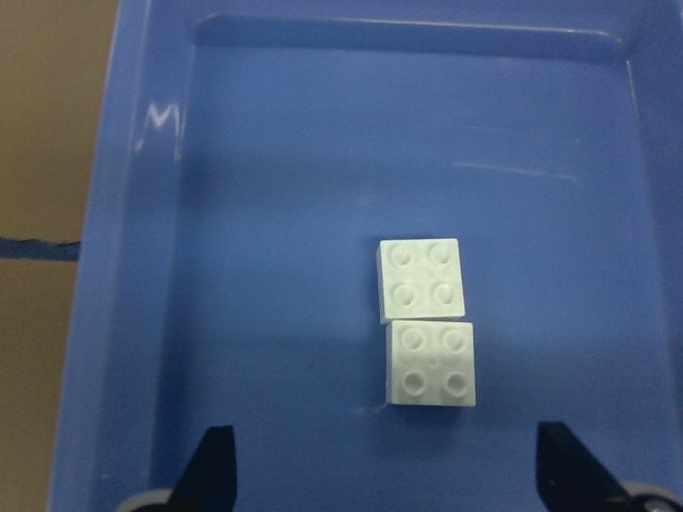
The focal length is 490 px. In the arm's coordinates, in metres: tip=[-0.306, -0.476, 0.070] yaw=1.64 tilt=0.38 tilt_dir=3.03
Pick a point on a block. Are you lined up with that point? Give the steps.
Block: pixel (430, 354)
Going straight down, the gripper lands at: (363, 423)
Error right in the picture ≈ 0.029 m
Error up in the picture ≈ 0.029 m
Picture right, in the arm's axes = (cos(yaw), sin(yaw)) = (cos(1.64), sin(1.64)) = (-0.069, 0.998)
Picture up, in the arm's axes = (-sin(yaw), cos(yaw)) = (-0.998, -0.069)
Move = error right × picture right + error up × picture up = 0.029 × (-0.069, 0.998) + 0.029 × (-0.998, -0.069) = (-0.031, 0.027) m
Goal = tip + move = (-0.306, -0.476) + (-0.031, 0.027) = (-0.337, -0.449) m
Distance to move = √((-0.031)² + 0.027²) = 0.041 m
Lined up (within 0.02 m)? 0.041 ≥ 0.02, so no
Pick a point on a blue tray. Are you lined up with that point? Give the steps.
Blue tray: pixel (281, 136)
Going straight down, the gripper lands at: (363, 423)
Error right in the picture ≈ -0.038 m
Error up in the picture ≈ 0.141 m
Picture right, in the arm's axes = (cos(yaw), sin(yaw)) = (cos(1.64), sin(1.64)) = (-0.069, 0.998)
Picture up, in the arm's axes = (-sin(yaw), cos(yaw)) = (-0.998, -0.069)
Move = error right × picture right + error up × picture up = -0.038 × (-0.069, 0.998) + 0.141 × (-0.998, -0.069) = (-0.138, -0.048) m
Goal = tip + move = (-0.306, -0.476) + (-0.138, -0.048) = (-0.444, -0.524) m
Distance to move = √((-0.138)² + (-0.048)²) = 0.146 m
Lined up (within 0.02 m)? 0.146 ≥ 0.02, so no
